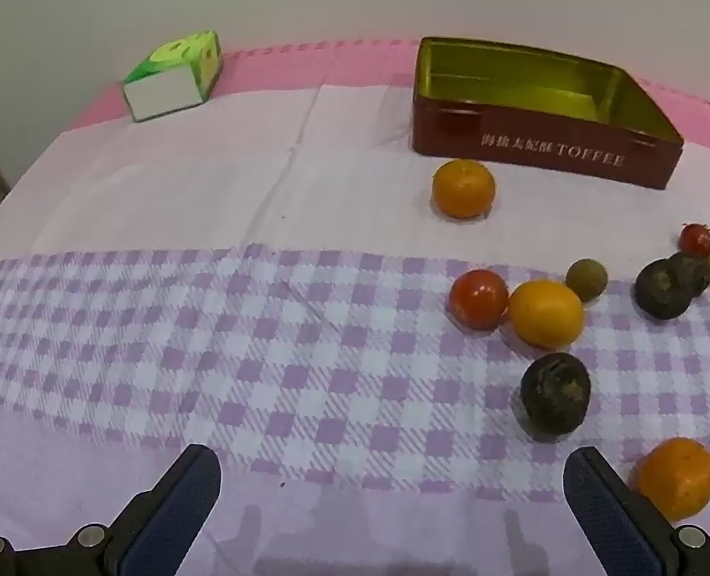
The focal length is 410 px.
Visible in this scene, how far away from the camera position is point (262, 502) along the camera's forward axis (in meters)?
0.16

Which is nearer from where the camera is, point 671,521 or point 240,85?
point 671,521

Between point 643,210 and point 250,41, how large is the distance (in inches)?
21.36

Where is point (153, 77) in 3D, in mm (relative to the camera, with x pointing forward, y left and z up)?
(383, 233, 246)

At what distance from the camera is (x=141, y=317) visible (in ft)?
0.76

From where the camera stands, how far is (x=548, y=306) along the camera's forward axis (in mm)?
174

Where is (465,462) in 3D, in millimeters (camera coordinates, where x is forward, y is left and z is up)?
(161, -48, -76)

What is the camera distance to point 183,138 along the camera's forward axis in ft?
1.22

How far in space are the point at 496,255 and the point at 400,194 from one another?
0.08m

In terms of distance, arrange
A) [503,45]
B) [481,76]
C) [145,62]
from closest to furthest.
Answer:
1. [503,45]
2. [481,76]
3. [145,62]

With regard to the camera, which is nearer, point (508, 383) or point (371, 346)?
point (508, 383)

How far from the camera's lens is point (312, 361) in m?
0.20

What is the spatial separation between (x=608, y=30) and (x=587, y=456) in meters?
0.56

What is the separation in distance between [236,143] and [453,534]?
0.35 meters

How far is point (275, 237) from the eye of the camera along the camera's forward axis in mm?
262

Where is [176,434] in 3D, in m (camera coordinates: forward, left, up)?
(0.183, 0.092, -0.071)

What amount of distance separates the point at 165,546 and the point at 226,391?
0.421ft

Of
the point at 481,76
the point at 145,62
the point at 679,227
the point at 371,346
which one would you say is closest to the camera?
the point at 371,346

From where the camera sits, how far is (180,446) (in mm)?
178

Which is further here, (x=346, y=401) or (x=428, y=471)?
(x=346, y=401)

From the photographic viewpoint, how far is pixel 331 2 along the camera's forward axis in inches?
17.72

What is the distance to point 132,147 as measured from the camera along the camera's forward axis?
1.261ft

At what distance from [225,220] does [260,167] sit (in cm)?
6.3
